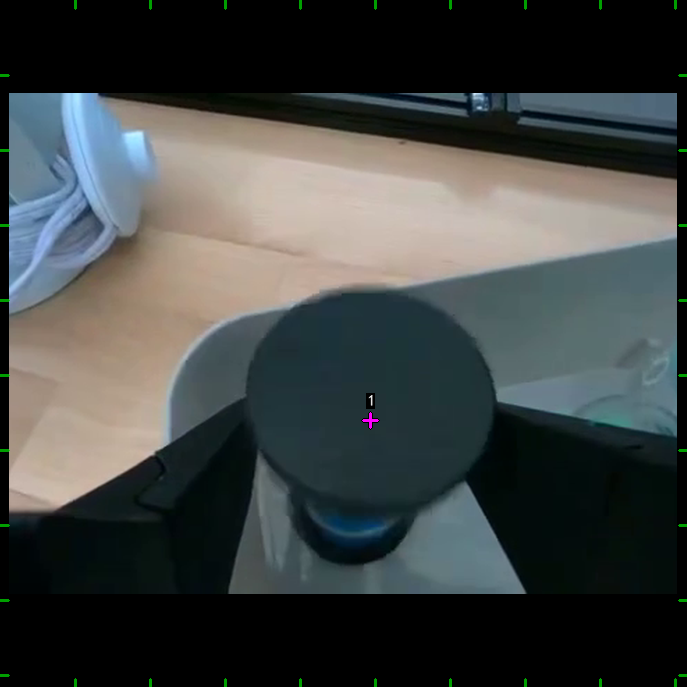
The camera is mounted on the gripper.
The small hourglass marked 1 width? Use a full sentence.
The span of the small hourglass marked 1 from edge to edge is 4.3 centimetres.
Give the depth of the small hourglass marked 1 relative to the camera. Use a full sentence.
The small hourglass marked 1 has a depth from the camera of 7.7 centimetres.
